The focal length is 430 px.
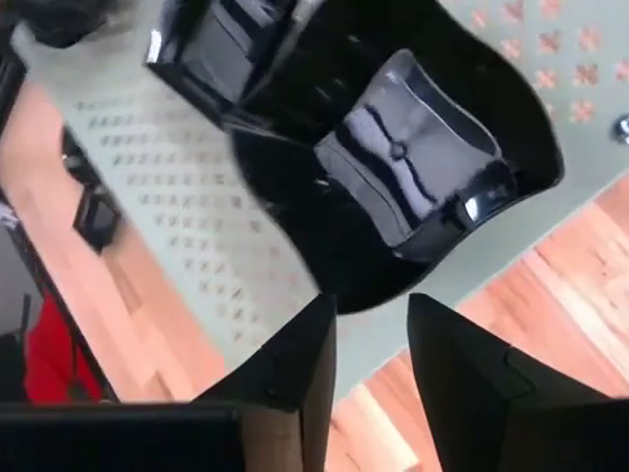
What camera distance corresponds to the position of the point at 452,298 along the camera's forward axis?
0.158 meters

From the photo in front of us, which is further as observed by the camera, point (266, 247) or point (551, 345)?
point (551, 345)

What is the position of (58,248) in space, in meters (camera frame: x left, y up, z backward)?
(0.343, -0.017, -0.583)

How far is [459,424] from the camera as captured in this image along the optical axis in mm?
71

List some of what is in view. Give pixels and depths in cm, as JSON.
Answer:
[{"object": "plate", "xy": [395, 156], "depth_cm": 15.7}]

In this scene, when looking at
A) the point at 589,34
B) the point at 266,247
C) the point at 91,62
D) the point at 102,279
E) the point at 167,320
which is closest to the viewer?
the point at 589,34

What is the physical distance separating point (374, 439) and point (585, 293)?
0.674 feet

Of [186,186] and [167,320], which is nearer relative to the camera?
[186,186]

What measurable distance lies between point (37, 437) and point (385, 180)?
5.46 inches

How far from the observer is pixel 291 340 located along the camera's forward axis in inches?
3.02

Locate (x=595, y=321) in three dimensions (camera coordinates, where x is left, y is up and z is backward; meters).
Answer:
(-0.180, -0.055, -0.260)

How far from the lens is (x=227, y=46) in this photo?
0.183 meters

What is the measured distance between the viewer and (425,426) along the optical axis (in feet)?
1.078

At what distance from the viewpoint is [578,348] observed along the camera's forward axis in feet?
0.876

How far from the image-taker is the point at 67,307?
1.920ft

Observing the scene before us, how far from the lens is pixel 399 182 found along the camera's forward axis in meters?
0.157

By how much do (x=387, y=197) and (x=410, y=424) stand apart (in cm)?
24.7
